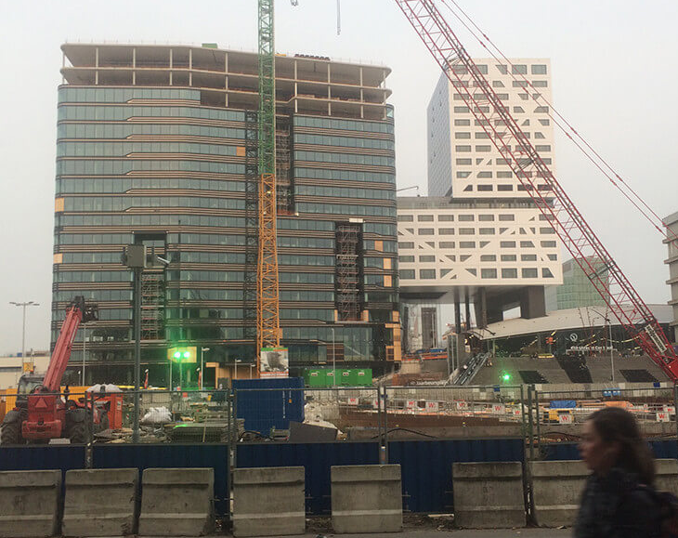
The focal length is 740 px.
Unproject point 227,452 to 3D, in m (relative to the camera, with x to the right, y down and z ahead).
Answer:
(-1.73, 2.85, 11.61)

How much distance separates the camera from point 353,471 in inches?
427

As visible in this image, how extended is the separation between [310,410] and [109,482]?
70.6 feet

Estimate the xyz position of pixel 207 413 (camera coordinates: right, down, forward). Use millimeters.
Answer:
(-3923, 4317, 22469)

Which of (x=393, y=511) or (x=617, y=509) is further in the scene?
(x=393, y=511)

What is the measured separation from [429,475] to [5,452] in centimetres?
681

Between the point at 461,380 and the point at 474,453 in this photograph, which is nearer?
the point at 474,453

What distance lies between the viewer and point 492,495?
1088cm

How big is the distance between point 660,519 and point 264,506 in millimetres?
8819

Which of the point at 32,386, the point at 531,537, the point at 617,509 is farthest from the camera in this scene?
the point at 32,386

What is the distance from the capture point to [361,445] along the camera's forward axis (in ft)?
38.1

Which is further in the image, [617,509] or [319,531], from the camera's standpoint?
[319,531]

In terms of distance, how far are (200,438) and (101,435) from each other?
2897 millimetres

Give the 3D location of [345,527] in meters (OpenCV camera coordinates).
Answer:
(0.09, 3.76, 10.81)

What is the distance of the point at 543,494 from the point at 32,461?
802 cm

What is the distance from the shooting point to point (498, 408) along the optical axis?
20478 mm

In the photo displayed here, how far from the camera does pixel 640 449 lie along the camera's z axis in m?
2.78

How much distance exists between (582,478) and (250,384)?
22032 millimetres

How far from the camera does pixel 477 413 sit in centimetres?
2339

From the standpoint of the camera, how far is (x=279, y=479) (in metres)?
10.8

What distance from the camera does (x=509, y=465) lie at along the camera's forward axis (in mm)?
10850

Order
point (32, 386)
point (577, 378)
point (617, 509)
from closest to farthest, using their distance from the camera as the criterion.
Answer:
point (617, 509) < point (32, 386) < point (577, 378)

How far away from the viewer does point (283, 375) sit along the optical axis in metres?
66.2
